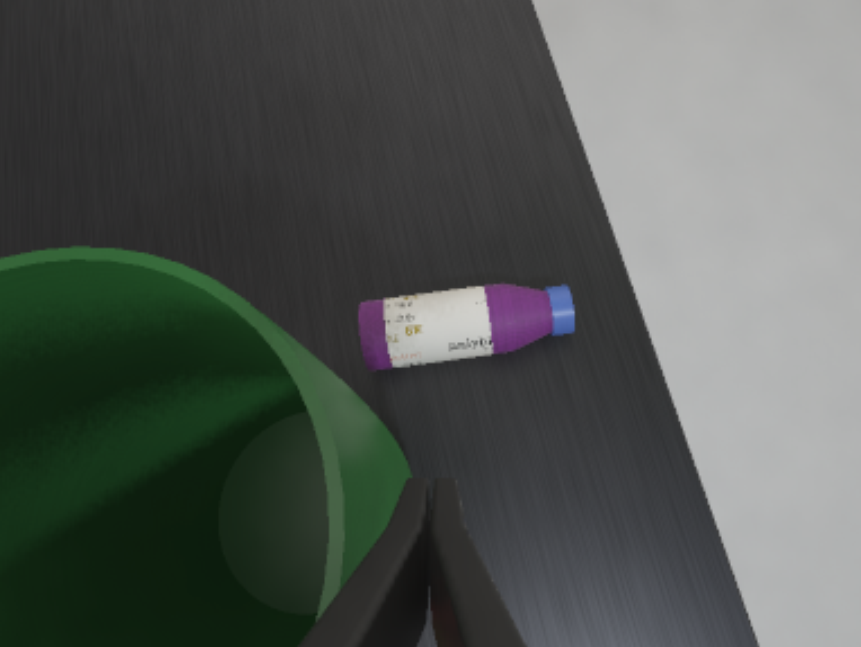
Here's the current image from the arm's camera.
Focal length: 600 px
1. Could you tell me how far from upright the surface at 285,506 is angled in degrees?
90°
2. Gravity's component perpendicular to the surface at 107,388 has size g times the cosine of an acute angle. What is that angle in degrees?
88°
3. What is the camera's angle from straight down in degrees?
16°
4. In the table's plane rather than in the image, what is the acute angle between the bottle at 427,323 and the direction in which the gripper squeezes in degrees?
7°
